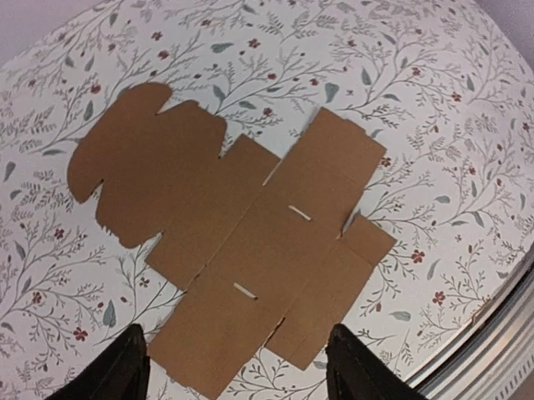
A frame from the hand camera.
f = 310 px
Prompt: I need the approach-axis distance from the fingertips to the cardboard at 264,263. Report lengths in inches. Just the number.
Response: 7.9

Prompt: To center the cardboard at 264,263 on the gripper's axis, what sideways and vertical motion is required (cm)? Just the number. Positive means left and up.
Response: -2.9, -13.3

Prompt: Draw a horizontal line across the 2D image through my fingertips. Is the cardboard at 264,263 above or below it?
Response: above

